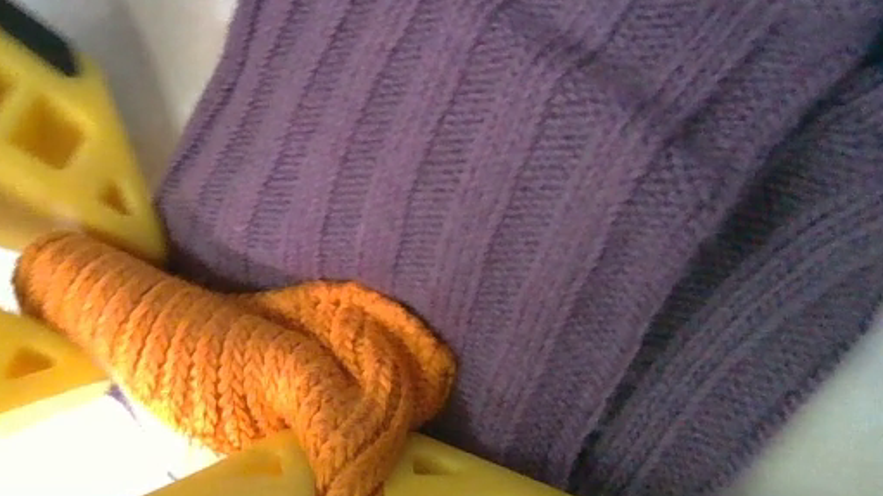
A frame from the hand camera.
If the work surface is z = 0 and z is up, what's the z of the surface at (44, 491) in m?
0.000
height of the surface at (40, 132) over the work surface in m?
0.024
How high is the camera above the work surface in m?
0.087
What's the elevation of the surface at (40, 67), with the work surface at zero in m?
0.025
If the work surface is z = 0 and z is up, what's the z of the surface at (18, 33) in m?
0.027
